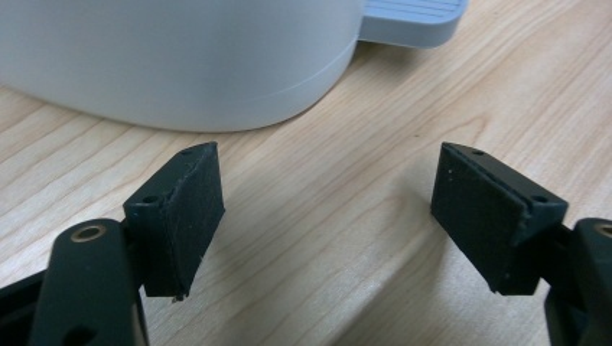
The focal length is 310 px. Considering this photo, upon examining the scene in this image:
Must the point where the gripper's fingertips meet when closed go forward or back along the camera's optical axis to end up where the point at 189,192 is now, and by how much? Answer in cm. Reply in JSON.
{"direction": "back", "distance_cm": 3.4}

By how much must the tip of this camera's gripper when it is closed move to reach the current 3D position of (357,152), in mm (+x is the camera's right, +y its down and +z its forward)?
(14, -3, 6)

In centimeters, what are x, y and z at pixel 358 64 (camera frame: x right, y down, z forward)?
(2.2, -4.6, 13.2)

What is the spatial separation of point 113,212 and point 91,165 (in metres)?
0.02

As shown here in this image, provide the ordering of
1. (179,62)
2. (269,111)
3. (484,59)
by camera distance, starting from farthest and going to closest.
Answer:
(484,59), (269,111), (179,62)

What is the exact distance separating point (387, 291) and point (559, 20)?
151mm

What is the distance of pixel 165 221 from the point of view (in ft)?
0.21

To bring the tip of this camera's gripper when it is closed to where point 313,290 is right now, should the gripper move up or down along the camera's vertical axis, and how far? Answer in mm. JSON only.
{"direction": "down", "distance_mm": 40}

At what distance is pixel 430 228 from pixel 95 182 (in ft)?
0.38

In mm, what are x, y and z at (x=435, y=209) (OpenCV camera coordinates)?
(42, 12, 102)

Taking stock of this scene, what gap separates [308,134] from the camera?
117 millimetres

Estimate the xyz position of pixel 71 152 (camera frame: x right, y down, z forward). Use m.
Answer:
(-0.085, -0.008, 0.113)

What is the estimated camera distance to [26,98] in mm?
122

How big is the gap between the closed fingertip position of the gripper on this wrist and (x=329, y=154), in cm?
0.7

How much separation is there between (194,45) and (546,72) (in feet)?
0.46

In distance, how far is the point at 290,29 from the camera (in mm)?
81

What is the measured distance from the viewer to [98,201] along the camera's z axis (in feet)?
0.34

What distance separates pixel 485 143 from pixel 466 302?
0.06 meters

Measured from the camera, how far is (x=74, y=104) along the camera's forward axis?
0.11 m

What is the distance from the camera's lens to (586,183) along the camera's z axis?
109 millimetres

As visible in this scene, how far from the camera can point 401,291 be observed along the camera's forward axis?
9.3cm

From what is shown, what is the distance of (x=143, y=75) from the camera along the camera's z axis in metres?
0.09

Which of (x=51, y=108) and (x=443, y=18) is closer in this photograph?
(x=443, y=18)

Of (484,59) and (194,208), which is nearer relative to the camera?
(194,208)

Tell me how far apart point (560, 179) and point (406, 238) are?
6.1 centimetres

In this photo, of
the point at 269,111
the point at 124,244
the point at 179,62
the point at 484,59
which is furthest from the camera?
the point at 484,59
